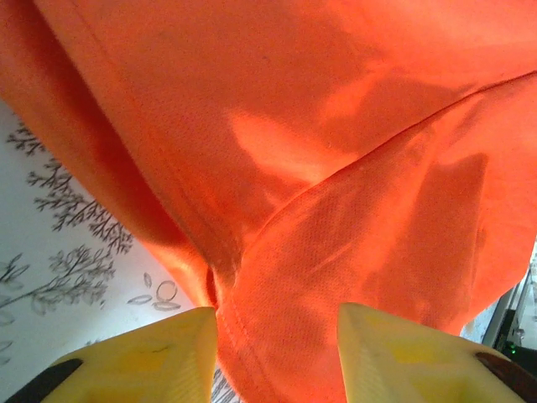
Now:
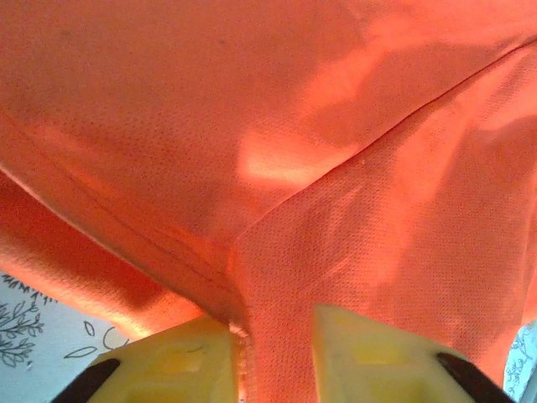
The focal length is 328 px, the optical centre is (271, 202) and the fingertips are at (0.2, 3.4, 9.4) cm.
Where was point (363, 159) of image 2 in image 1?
[362, 165]
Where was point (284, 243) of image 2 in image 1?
[300, 227]
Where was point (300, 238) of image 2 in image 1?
[313, 224]
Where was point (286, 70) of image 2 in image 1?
[308, 86]
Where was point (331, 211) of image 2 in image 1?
[337, 205]
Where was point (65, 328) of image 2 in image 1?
[131, 276]
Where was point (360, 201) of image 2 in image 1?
[359, 199]
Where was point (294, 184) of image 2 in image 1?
[311, 179]
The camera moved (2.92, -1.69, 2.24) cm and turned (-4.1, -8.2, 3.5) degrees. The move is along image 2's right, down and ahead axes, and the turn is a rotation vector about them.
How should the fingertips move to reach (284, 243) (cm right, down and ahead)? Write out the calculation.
Same point in image 1: (300, 227)
Lens distortion: small
With the camera's turn undone = (300, 227) rotated by (4.1, 8.2, -3.5) degrees = (349, 200)
Shift in x = 349 − 284 = 65 px
Pixels from centre = 349 − 271 = 78 px
Depth = (focal length × move right − pixels from centre × move ahead) ÷ shift = (328 × 2.92 − 78 × 2.24) ÷ 65 = (957.76 − 174.72) ÷ 65 = 783.04 ÷ 65 = 12.0 cm
Right of the camera = (x − centre x) × depth ÷ focal length = (284 − 271) × 12.0 ÷ 328 = 0.5 cm
Down from the camera = (y − centre y) × depth ÷ focal length = (243 − 202) × 12.0 ÷ 328 = 1.5 cm
Offset = (right, down, depth) − fingertips = (0.5, 1.5, 12.0) − (0.2, 3.4, 9.4) = (0.3, -1.9, 2.6) cm
Would the fingertips close on that exact spot? no
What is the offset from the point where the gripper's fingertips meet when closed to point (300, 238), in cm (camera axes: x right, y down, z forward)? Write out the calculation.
Same point in image 1: (313, 224)
Lens distortion: small
With the camera's turn undone = (313, 224) rotated by (4.1, 8.2, -3.5) degrees = (362, 197)
Shift in x = 362 − 300 = 62 px
Pixels from centre = 362 − 271 = 91 px
Depth = (focal length × move right − pixels from centre × move ahead) ÷ shift = (328 × 2.92 − 91 × 2.24) ÷ 62 = (957.76 − 203.84) ÷ 62 = 753.92 ÷ 62 = 12.2 cm
Right of the camera = (x − centre x) × depth ÷ focal length = (300 − 271) × 12.2 ÷ 328 = 1.1 cm
Down from the camera = (y − centre y) × depth ÷ focal length = (238 − 202) × 12.2 ÷ 328 = 1.3 cm
Offset = (right, down, depth) − fingertips = (1.1, 1.3, 12.2) − (0.2, 3.4, 9.4) = (0.9, -2.1, 2.8) cm
Would the fingertips close on that exact spot? no
